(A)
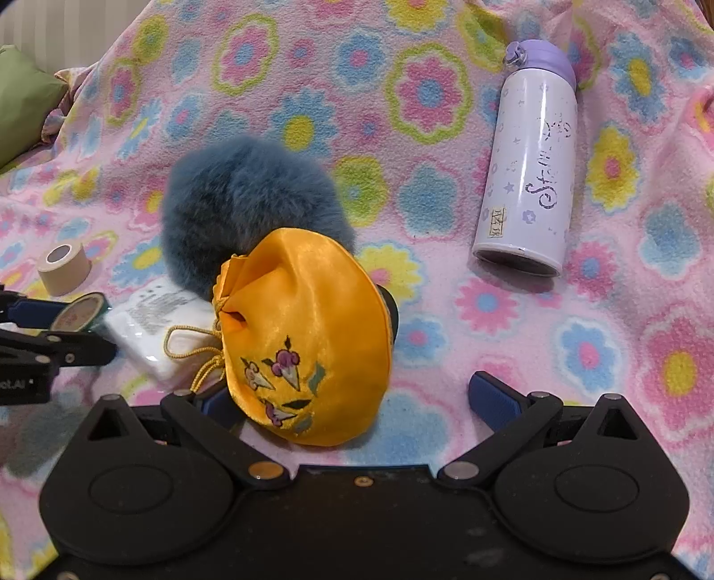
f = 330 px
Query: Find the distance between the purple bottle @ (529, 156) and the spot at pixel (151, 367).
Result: 24.1 cm
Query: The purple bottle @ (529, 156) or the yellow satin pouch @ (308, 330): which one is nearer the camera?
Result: the yellow satin pouch
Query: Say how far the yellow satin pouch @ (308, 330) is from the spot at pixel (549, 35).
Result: 32.4 cm
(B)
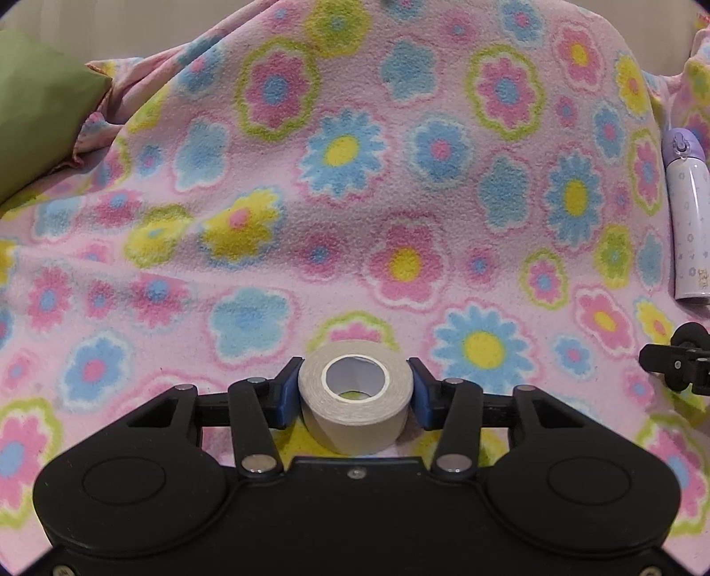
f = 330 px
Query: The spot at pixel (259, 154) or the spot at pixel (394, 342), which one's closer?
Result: the spot at pixel (394, 342)
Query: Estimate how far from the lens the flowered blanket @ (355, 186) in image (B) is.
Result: 21.2 cm
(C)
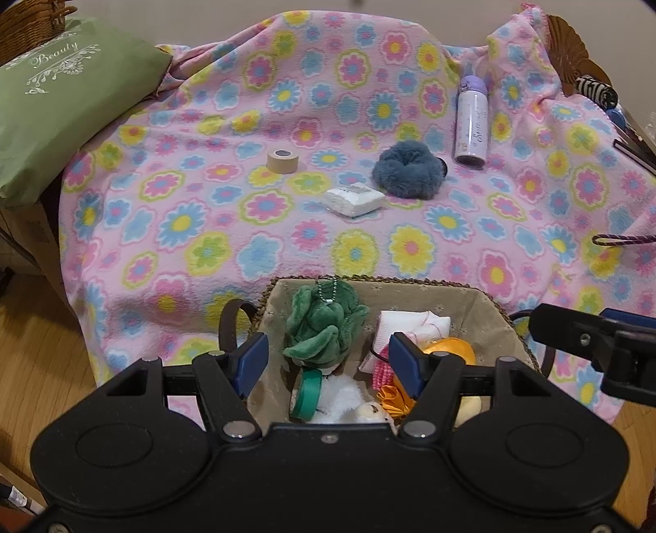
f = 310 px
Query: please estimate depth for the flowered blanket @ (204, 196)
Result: 37.3 cm
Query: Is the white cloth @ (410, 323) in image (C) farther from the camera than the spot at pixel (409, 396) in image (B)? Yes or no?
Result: yes
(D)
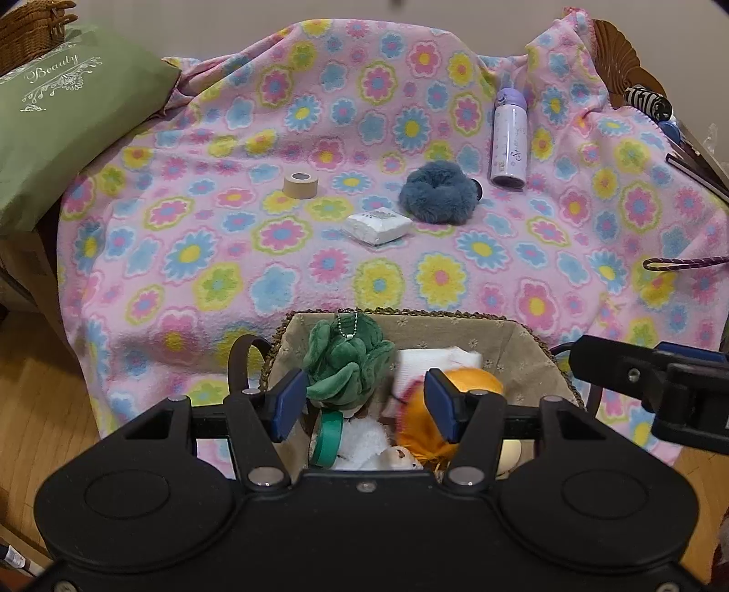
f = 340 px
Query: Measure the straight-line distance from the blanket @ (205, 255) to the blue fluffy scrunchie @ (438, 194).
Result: 28.7 cm
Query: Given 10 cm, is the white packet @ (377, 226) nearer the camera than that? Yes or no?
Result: no
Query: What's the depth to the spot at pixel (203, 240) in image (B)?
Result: 20.3 cm
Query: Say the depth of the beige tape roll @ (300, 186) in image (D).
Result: 43.4 cm
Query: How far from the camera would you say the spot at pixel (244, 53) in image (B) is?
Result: 19.6 cm
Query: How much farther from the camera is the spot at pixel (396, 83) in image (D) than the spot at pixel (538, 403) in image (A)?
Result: 41.7 cm
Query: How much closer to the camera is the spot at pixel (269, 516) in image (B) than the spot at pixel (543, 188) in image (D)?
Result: 46.3 cm
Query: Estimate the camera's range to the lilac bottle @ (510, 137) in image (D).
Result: 50.4 cm
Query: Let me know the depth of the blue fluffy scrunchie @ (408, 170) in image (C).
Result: 39.9 cm
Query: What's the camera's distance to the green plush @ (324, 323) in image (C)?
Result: 25.3 cm
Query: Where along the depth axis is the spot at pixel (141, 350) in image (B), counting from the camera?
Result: 15.3 cm
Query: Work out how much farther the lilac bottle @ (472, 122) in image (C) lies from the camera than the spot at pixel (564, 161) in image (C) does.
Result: 12.9 cm
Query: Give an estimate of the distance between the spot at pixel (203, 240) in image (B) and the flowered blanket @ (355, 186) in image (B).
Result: 10.8 cm
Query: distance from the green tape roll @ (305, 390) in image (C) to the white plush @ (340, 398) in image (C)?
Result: 4.1 cm
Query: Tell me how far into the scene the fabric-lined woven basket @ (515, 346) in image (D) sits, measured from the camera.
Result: 30.3 cm
